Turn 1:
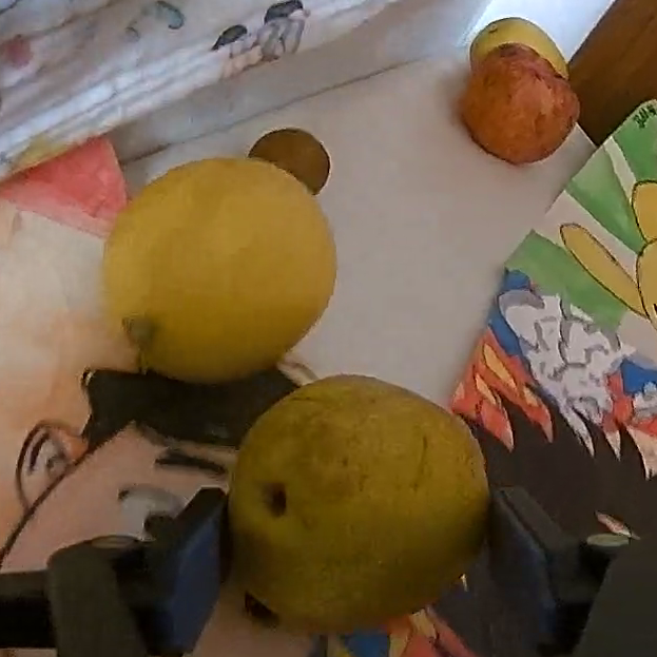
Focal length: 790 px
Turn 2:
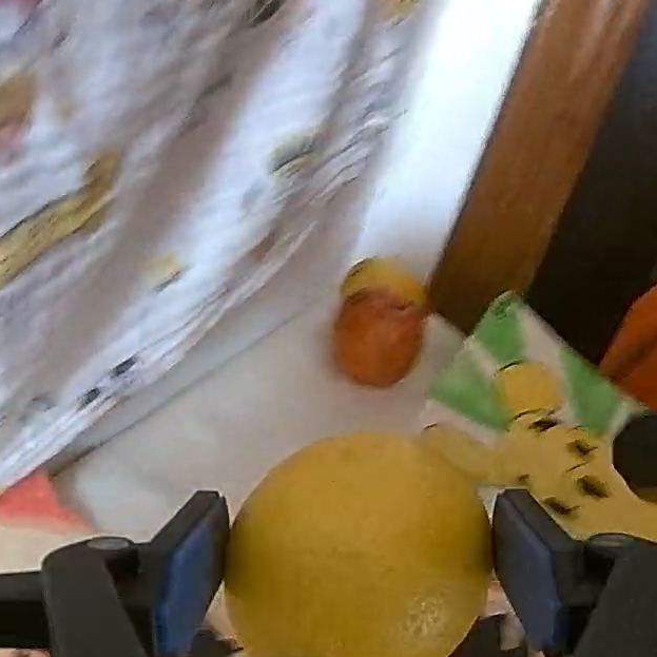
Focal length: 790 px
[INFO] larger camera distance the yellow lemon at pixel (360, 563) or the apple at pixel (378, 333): apple
